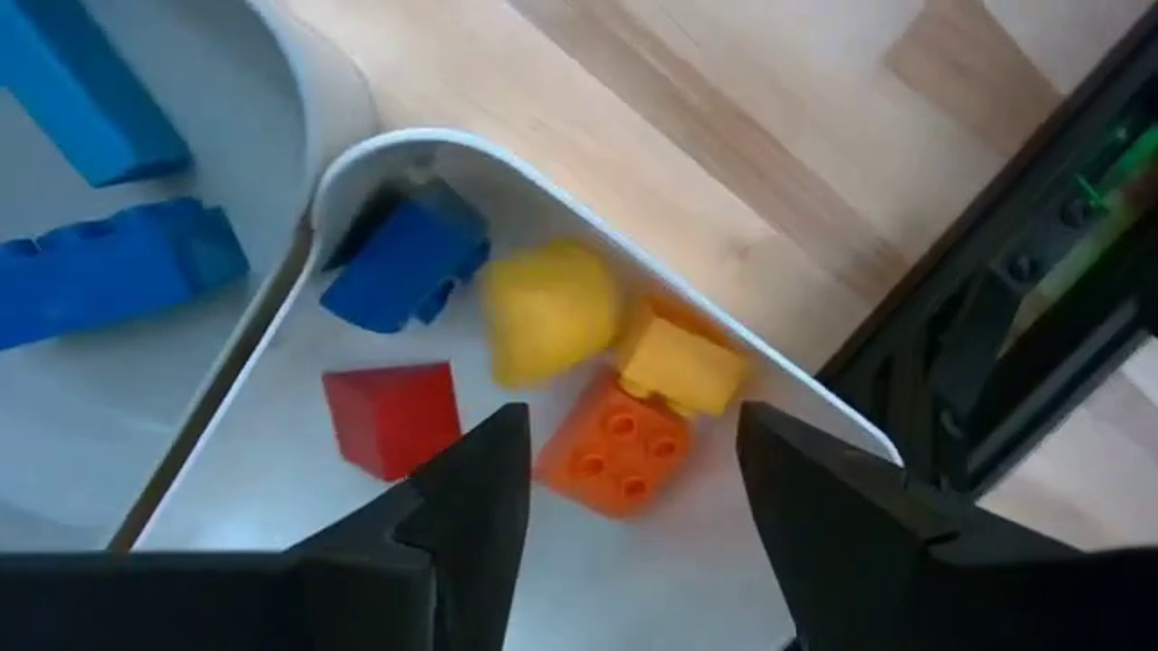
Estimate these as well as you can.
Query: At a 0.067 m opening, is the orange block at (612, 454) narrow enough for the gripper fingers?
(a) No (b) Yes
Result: b
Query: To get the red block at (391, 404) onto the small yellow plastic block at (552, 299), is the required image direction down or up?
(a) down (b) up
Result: b
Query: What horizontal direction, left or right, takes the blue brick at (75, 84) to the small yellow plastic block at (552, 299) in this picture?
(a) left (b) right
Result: b
